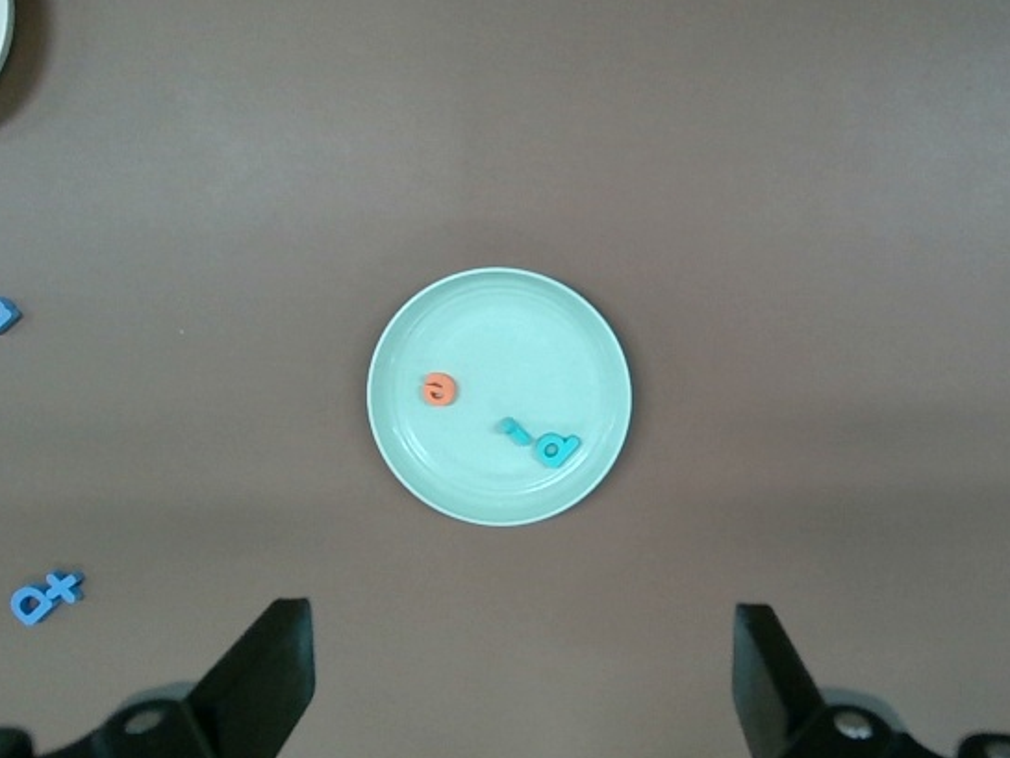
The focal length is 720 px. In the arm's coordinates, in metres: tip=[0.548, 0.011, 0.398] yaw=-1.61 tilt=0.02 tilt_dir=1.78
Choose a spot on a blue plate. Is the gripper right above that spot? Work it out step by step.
Blue plate: pixel (529, 434)
Going straight down, the gripper lands at: (568, 374)
Error right in the image ≈ -0.031 m
Error up in the image ≈ -0.047 m
Image right, in the arm's axes = (cos(yaw), sin(yaw)) = (cos(-1.61), sin(-1.61)) = (-0.039, -0.999)
Image up, in the arm's axes = (-sin(yaw), cos(yaw)) = (0.999, -0.039)
Move = error right × image right + error up × image up = -0.031 × (-0.039, -0.999) + (-0.047) × (0.999, -0.039) = (-0.046, 0.033) m
Goal = tip + move = (0.548, 0.011) + (-0.046, 0.033) = (0.502, 0.044) m
Length of the move = √((-0.046)² + 0.033²) = 0.057 m
Lined up (within 0.02 m)? 0.057 ≥ 0.02, so no
